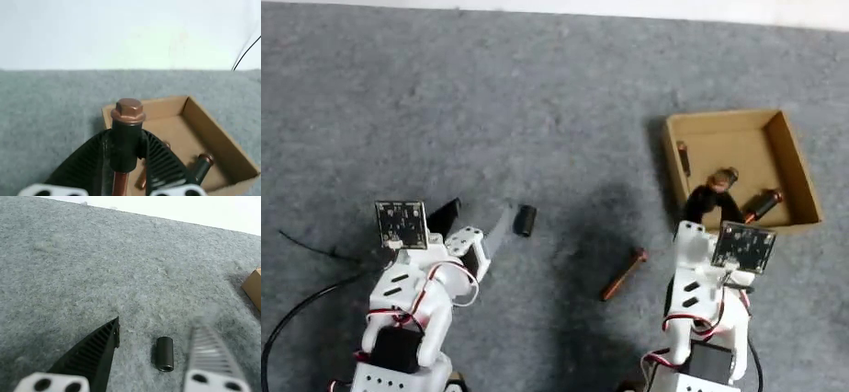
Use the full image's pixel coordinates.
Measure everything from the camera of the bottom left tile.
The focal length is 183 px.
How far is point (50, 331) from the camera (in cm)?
19.3
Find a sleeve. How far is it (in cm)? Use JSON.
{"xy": [165, 353], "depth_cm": 19.0}
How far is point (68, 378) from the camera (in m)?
0.072
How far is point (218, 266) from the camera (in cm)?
33.9
